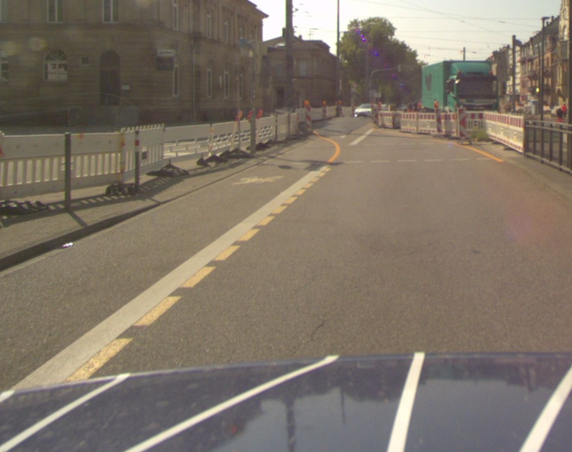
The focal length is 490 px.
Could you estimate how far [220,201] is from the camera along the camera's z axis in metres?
9.43

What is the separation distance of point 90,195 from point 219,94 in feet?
101

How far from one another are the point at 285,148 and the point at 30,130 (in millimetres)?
17549

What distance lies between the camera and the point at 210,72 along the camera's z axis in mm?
38312

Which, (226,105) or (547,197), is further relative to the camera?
(226,105)

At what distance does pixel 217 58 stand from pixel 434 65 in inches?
752

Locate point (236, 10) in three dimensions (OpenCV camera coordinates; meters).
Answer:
(-4.14, -17.77, 40.82)

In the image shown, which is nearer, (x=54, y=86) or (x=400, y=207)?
(x=400, y=207)

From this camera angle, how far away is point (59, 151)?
8027mm

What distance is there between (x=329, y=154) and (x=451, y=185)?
6.94 m

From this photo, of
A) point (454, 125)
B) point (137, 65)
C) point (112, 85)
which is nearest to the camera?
point (454, 125)

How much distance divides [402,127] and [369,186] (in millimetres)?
16472

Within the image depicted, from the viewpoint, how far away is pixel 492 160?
40.4 feet

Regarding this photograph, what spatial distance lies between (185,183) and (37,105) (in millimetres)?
25808

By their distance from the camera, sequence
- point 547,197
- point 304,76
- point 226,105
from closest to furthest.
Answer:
point 547,197, point 226,105, point 304,76

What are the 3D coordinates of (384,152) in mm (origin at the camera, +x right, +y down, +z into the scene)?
(3191, -2283, 15765)

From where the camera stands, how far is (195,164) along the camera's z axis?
14.7m

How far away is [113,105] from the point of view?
33.5 meters

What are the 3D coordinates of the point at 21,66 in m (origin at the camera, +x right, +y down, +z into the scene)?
(-15.15, -9.74, 33.11)

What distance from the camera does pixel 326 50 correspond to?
246 feet

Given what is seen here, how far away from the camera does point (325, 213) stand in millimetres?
7814

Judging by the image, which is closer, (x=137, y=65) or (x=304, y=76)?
(x=137, y=65)

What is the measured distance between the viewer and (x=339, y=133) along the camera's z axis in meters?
25.2
